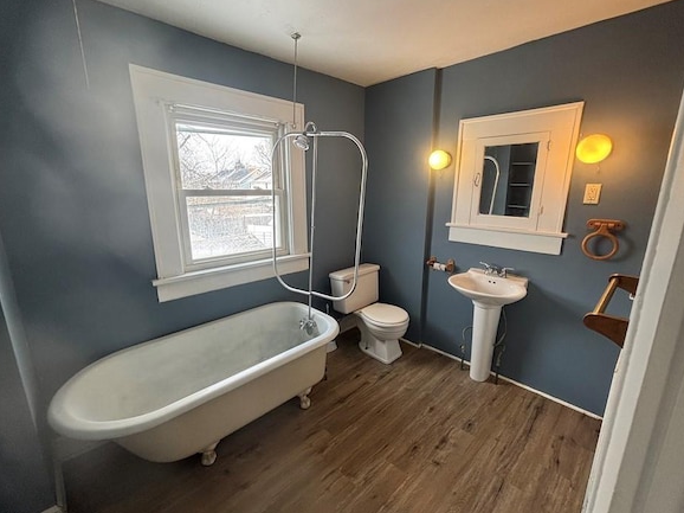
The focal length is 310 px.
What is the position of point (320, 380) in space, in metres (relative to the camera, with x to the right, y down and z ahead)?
(-0.15, 0.87, 2.13)

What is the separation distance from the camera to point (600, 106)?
5.90 feet

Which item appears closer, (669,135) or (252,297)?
(669,135)

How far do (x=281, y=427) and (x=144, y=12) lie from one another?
248 cm

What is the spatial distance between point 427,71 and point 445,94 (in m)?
0.23

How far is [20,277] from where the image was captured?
1.44 meters

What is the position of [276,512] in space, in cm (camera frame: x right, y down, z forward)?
(-31, 119, 142)

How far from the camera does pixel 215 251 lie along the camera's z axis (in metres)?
2.20

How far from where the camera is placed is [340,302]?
8.97 ft

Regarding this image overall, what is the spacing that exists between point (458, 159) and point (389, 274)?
1178 mm

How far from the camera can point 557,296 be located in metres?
2.08

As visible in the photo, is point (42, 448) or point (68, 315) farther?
point (68, 315)

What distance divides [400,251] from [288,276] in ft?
3.47

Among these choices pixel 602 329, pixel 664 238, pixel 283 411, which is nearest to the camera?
pixel 664 238

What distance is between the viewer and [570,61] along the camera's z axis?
1.86 meters

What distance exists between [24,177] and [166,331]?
108cm

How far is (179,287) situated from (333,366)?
53.4 inches

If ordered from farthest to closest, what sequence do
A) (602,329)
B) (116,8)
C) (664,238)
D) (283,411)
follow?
1. (283,411)
2. (116,8)
3. (602,329)
4. (664,238)

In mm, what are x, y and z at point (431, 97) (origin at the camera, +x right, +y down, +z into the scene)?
(707, -1260, 2439)

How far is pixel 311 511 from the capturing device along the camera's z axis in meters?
1.43

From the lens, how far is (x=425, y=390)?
7.52 ft

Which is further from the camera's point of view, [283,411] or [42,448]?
[283,411]

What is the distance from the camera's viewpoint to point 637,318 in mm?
414
